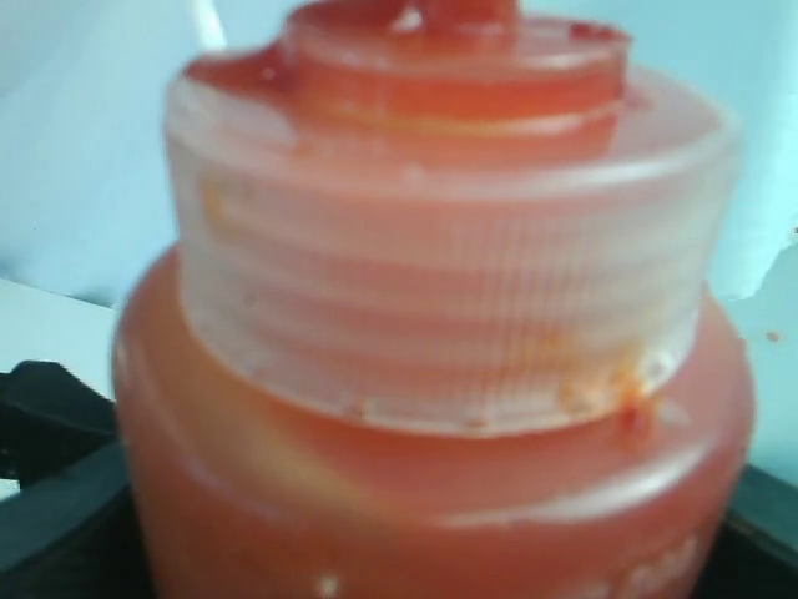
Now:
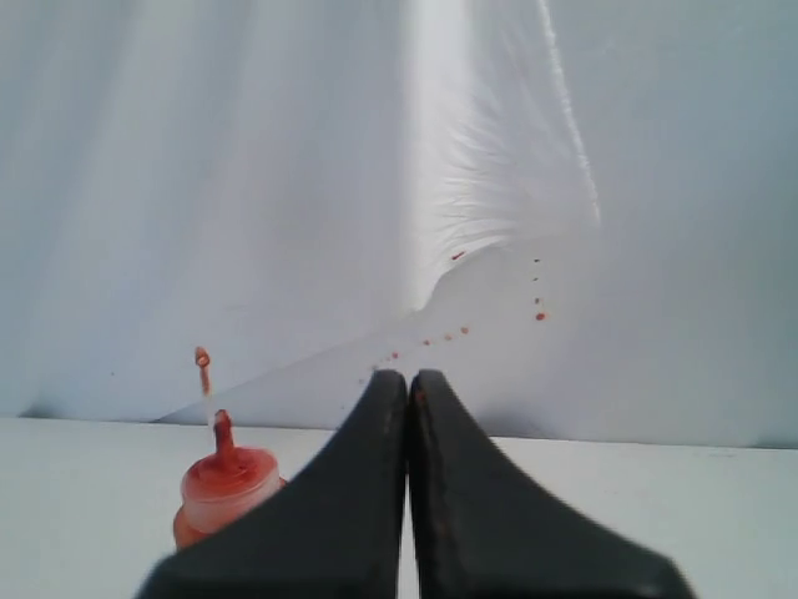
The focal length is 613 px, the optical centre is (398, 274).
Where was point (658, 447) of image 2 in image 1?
out of view
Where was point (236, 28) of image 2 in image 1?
out of view
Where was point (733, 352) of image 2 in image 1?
out of view
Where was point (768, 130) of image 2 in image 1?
out of view
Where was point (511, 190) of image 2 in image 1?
out of view
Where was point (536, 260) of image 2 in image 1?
out of view
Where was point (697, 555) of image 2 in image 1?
out of view
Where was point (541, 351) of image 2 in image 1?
out of view
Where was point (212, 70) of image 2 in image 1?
out of view
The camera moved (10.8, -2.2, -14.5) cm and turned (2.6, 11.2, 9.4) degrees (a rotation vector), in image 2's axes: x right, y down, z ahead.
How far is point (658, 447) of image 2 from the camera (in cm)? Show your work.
In image 1: out of view, so can't triangulate
Estimated depth ≈ 63.7 cm
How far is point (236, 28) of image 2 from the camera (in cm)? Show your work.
In image 1: out of view, so can't triangulate
Estimated depth ≈ 58.2 cm
